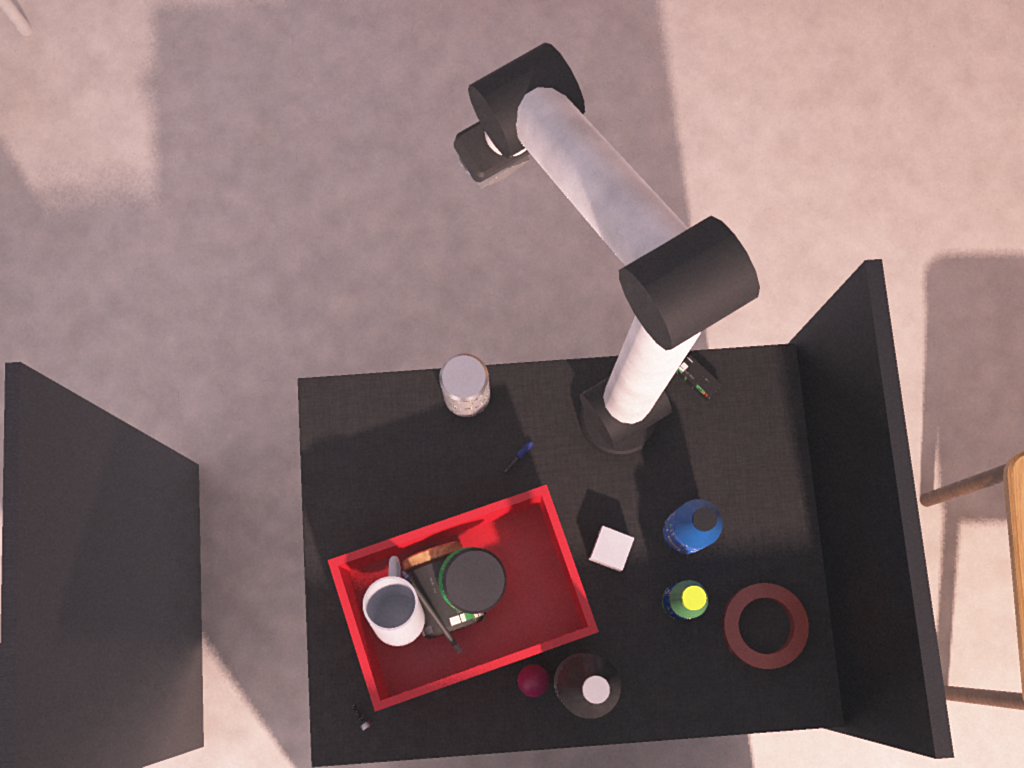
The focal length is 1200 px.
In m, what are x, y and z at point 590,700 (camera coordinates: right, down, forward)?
(0.088, 0.353, 1.336)

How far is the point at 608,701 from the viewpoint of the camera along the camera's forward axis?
55.94 inches

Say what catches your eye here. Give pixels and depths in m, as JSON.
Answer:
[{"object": "ball", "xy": [533, 680], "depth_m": 1.591}, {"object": "mug", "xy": [394, 608], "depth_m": 1.573}]

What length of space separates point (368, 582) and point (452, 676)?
0.689ft

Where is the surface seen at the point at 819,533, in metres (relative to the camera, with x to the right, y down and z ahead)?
(0.431, 0.209, 1.676)

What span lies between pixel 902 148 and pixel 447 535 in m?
1.52

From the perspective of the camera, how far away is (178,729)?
85.40 inches

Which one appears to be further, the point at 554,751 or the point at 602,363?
the point at 554,751

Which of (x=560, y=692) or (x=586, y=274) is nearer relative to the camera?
(x=560, y=692)

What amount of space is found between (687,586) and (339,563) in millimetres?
451

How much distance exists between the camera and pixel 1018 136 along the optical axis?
2611 mm

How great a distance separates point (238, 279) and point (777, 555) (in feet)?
4.49

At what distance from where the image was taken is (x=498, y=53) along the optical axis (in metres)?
2.65

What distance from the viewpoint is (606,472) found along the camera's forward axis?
66.67 inches

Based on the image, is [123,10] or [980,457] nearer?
[980,457]

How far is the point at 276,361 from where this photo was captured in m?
2.50

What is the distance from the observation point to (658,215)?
1065 mm

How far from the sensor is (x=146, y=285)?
8.320ft
